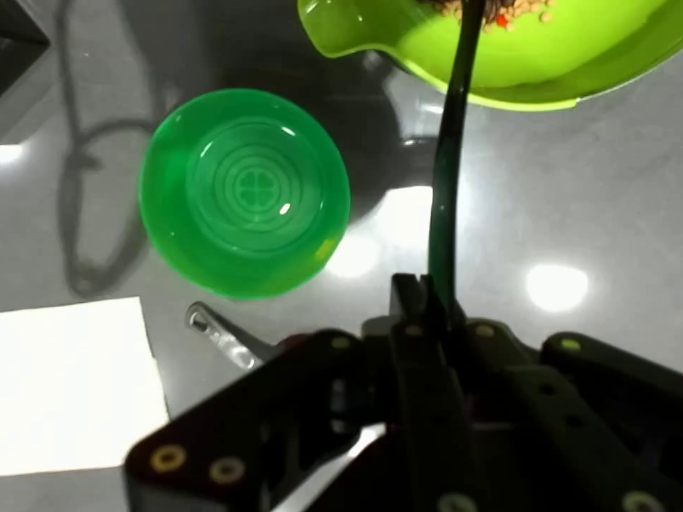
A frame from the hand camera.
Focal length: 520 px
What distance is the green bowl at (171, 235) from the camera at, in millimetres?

310 mm

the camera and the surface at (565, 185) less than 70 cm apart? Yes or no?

yes

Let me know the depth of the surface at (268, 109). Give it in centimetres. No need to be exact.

30 cm

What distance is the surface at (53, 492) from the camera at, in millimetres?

412 mm

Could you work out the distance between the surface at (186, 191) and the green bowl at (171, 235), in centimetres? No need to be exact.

4 cm

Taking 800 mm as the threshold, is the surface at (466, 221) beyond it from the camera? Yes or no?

no

